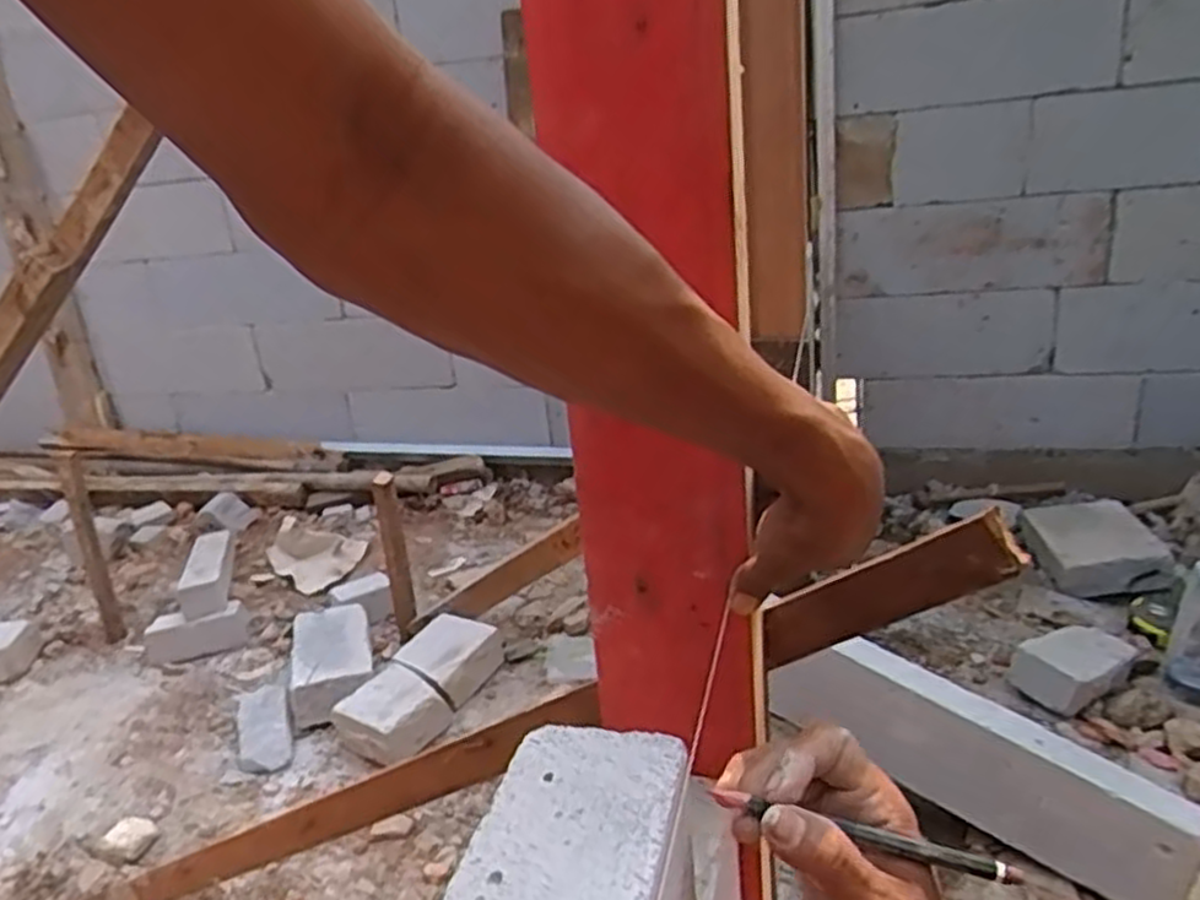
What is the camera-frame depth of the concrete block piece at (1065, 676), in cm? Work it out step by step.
Opposite edges: (1024, 641), (1117, 687)
True size across the line of sight ≈ 16.1 cm
Size in the image = √((1117 − 1024)² + (687 − 641)²) = 104 px
Focal length ≈ 860 px
Distance from the camera = focal length × true size ÷ size in the image = 860 × 16.1 ÷ 104 = 133.1 cm
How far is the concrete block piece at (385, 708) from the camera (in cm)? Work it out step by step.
Opposite edges: (347, 750), (431, 686)
True size across the line of sight ≈ 16.3 cm
Size in the image = √((431 − 347)² + (750 − 686)²) = 106 px
Distance from the camera = focal length × true size ÷ size in the image = 860 × 16.3 ÷ 106 = 132.2 cm
